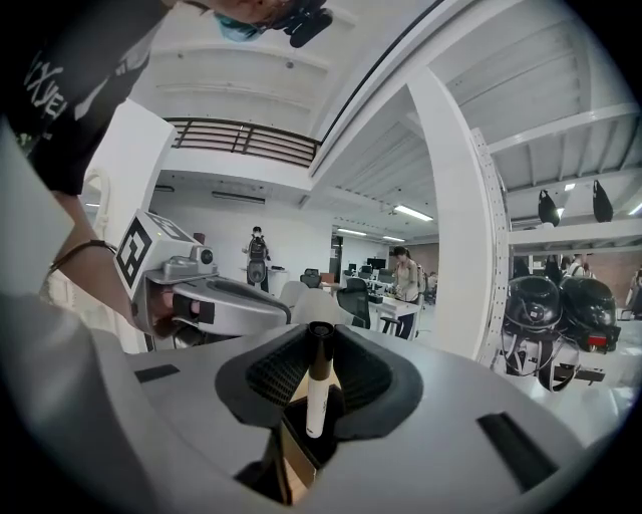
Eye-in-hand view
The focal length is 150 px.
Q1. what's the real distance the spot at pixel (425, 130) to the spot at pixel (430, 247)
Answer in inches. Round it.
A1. About 212 inches

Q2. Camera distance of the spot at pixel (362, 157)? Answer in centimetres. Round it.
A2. About 206 centimetres

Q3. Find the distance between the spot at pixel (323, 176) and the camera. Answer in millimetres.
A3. About 2323 millimetres

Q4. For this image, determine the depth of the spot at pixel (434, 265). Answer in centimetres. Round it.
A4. About 464 centimetres

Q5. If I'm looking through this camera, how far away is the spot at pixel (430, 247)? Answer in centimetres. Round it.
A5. About 481 centimetres

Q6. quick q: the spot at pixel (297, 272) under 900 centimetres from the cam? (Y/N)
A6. Y

